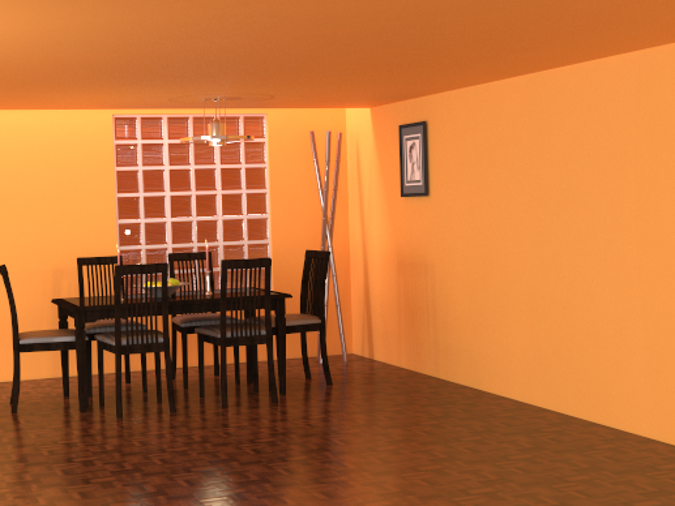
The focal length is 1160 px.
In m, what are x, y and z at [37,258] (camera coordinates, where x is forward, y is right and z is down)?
(7.42, -1.95, 0.04)

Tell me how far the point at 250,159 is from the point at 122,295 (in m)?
1.85

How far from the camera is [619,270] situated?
536 centimetres

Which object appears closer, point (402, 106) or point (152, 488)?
point (152, 488)

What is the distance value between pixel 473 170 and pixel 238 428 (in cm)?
204

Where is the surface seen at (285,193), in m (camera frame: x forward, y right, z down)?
(8.07, -0.37, -0.41)

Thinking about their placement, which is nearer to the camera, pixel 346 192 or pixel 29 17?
pixel 29 17

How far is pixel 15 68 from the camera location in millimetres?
4922

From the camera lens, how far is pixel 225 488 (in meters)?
4.47

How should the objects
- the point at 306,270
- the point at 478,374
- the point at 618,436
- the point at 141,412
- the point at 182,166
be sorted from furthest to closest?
the point at 182,166 > the point at 306,270 > the point at 478,374 > the point at 141,412 > the point at 618,436

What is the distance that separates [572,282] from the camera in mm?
5709

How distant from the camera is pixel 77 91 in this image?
6.02 meters

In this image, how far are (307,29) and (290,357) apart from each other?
4.27 meters

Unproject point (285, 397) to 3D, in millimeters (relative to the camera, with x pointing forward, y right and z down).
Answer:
(6525, -296, 814)

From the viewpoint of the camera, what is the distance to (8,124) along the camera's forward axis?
24.0ft

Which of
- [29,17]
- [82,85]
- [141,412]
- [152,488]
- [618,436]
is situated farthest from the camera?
[141,412]

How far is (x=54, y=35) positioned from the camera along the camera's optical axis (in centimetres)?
404

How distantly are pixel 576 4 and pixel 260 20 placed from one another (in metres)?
1.04

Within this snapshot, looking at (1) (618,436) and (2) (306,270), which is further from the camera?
(2) (306,270)

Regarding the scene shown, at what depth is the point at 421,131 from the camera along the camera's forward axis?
23.3ft

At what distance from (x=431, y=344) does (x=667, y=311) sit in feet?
7.46

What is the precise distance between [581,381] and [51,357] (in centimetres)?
354

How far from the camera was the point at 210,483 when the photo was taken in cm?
455
